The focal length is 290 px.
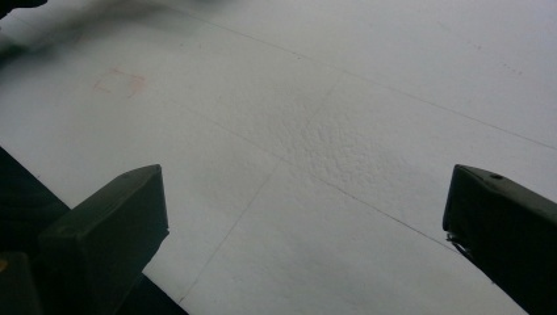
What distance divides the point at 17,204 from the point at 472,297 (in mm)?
304

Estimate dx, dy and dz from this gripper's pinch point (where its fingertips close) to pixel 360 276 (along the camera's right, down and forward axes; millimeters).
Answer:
(38, 61, 49)

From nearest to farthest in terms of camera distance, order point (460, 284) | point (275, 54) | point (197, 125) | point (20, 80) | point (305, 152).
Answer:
point (460, 284)
point (305, 152)
point (197, 125)
point (275, 54)
point (20, 80)

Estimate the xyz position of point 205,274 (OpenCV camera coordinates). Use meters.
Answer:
(-0.044, 0.071, 0.172)

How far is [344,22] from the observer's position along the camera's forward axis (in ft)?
0.848

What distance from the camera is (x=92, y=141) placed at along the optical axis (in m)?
0.231

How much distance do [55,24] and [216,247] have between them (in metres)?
0.318

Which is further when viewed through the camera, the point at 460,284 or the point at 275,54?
the point at 275,54

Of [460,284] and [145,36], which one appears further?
[145,36]

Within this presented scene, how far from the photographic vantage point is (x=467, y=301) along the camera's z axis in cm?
15.0

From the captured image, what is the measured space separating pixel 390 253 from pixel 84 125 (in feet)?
0.835

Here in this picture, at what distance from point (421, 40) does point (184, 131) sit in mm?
209

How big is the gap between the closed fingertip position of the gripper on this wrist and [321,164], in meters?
0.086

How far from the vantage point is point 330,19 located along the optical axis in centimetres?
26.3

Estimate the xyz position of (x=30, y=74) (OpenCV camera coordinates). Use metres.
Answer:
(-0.242, -0.081, 0.278)

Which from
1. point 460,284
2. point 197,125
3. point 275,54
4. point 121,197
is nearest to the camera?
point 121,197

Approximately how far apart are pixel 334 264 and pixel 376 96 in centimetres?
12.7

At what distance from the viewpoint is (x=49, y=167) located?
223 millimetres

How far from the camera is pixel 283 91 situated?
23.0 centimetres

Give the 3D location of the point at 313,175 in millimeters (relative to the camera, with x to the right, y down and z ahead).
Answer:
(24, 12, 193)

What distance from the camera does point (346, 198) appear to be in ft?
0.601

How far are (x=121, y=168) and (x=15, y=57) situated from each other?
0.669ft

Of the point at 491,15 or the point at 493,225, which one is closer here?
the point at 493,225

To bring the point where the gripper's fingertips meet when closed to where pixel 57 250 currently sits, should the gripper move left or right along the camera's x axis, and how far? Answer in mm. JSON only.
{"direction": "left", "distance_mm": 48}

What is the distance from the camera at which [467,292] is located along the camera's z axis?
15.2cm

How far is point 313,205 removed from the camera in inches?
7.23

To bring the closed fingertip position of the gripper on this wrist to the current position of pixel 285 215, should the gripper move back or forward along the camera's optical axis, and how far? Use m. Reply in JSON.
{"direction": "forward", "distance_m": 0.070}
